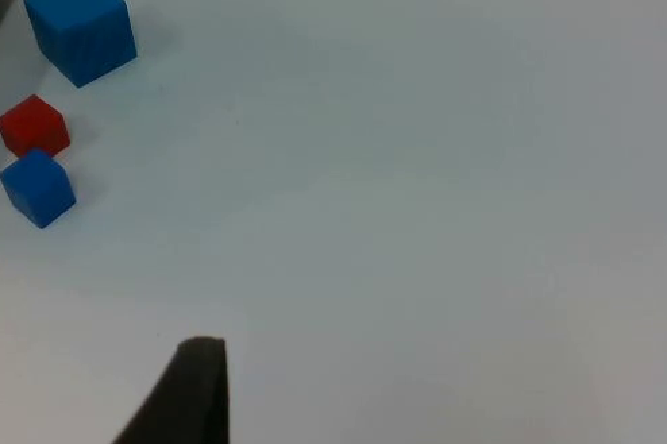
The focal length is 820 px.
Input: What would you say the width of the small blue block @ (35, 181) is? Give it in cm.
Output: Best guess: 3.8 cm.
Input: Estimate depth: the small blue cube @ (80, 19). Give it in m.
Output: 0.531 m, roughly.
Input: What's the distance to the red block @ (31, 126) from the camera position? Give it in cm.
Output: Around 50.8 cm.
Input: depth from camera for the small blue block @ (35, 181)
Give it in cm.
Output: Around 47.5 cm.
